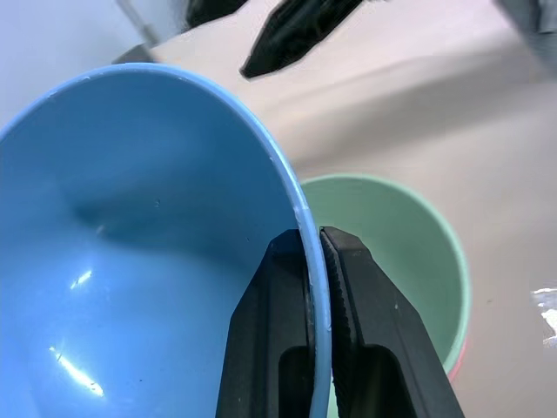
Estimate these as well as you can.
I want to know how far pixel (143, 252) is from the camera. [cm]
13.9

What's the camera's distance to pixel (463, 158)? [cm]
24.6

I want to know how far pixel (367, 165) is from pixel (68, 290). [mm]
222

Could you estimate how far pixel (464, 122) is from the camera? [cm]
26.3

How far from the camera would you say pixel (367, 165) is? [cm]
27.9

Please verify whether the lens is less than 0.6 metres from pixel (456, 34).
Yes.

